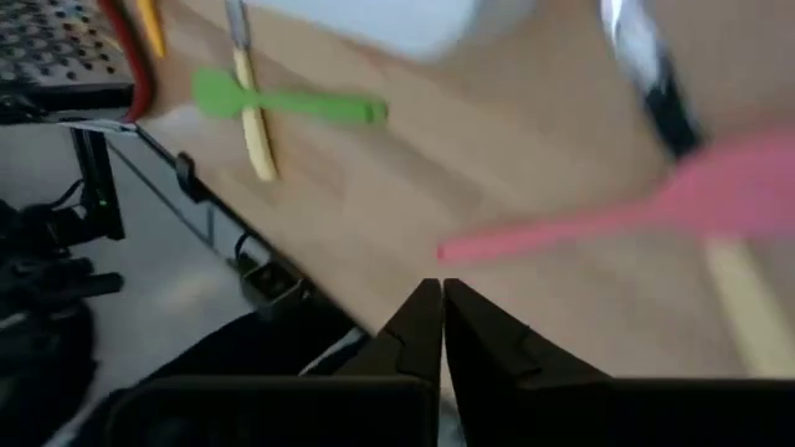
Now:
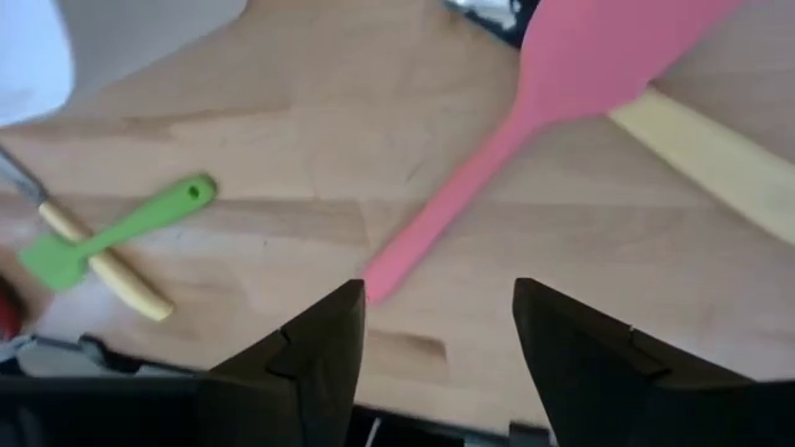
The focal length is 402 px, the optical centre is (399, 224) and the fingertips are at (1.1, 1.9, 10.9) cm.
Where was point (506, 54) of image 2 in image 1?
[664, 155]
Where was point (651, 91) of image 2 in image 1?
[743, 244]
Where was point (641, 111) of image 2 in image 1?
[728, 254]
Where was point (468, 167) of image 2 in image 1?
[581, 215]
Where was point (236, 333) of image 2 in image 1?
[310, 222]
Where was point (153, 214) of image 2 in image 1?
[323, 106]
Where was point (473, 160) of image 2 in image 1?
[587, 212]
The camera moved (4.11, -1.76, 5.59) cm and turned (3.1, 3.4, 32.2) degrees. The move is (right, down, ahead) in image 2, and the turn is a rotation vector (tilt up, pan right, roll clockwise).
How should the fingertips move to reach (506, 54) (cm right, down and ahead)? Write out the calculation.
Match in image 1: (664, 155)
Lens distortion: small
Without the rotation = (664, 155) rotated by (-3.1, -3.4, -32.2) degrees = (561, 60)
Disparity in x = 561 − 506 = 55 px
Pixels from centre = 561 − 399 = 162 px
Depth = (focal length × move right − pixels from centre × move ahead) / disparity = (402 × 4.11 − 162 × 5.59) / 55 = (1652.22 − 905.58) / 55 = 746.64 / 55 = 13.6 cm
Right of the camera = (x − centre x) × depth / focal length = (506 − 399) × 13.6 / 402 = 3.6 cm
Down from the camera = (y − centre y) × depth / focal length = (54 − 224) × 13.6 / 402 = -5.8 cm
Offset = (right, down, depth) − fingertips = (3.6, -5.8, 13.6) − (1.1, 1.9, 10.9) = (2.5, -7.7, 2.7) cm
Is that point where the fingertips would close? no
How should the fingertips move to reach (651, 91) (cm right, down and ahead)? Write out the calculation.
Match in image 1: (743, 244)
Lens distortion: small, but the parallax is too slight for a reliable depth
Estimated depth ≈ 11.8 cm
Right of the camera = (x − centre x) × depth / focal length = (651 − 399) × 11.8 / 402 = 7.4 cm
Down from the camera = (y − centre y) × depth / focal length = (91 − 224) × 11.8 / 402 = -3.9 cm
Offset = (right, down, depth) − fingertips = (7.4, -3.9, 11.8) − (1.1, 1.9, 10.9) = (6.3, -5.8, 0.9) cm
Is that point where the fingertips would close? no
